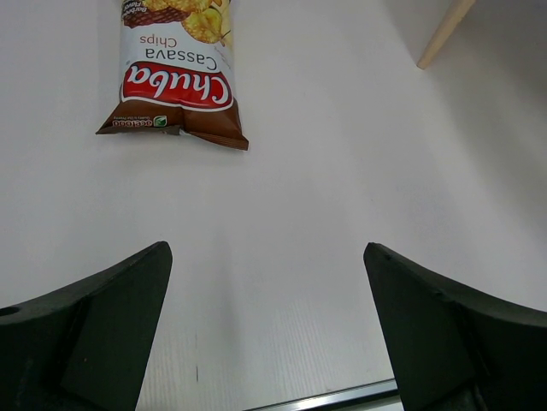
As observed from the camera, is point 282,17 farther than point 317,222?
Yes

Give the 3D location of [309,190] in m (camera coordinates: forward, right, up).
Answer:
(0.438, 0.046, 0.024)

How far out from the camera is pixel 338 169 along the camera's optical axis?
0.455 metres

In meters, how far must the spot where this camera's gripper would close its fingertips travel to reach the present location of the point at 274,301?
0.248

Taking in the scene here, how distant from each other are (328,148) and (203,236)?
0.210 meters

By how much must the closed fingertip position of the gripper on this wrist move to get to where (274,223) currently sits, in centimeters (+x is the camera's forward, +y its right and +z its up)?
(26.6, 0.2, 0.1)

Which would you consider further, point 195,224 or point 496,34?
point 496,34

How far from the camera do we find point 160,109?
0.385 metres

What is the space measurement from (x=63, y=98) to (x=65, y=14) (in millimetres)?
153

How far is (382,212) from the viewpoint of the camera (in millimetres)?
441

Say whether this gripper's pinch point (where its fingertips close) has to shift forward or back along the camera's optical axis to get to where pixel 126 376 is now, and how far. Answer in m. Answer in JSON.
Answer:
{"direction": "back", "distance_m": 0.045}

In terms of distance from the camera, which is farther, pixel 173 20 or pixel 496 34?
pixel 496 34

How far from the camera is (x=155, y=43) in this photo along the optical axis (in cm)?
39.4

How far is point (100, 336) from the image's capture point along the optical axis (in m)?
0.089

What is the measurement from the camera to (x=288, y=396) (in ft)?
1.144

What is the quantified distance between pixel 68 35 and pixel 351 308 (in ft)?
1.782

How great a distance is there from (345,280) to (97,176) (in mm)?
328

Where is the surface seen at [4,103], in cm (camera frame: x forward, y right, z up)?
(42.6, -34.9, 13.6)

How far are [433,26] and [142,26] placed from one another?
0.495m

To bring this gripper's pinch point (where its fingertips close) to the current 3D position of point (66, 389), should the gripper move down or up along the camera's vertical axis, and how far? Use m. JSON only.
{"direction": "down", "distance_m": 0.022}

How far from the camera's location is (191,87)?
391mm

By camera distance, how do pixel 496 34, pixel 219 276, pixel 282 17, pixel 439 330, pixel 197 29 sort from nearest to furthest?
pixel 439 330 → pixel 219 276 → pixel 197 29 → pixel 282 17 → pixel 496 34

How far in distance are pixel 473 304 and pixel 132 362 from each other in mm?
103

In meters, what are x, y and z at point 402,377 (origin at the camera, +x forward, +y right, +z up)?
(0.111, 0.043, -0.056)

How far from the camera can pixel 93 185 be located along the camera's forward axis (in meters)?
0.402

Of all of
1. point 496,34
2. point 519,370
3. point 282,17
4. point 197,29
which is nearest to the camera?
point 519,370

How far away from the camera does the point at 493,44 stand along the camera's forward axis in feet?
1.949
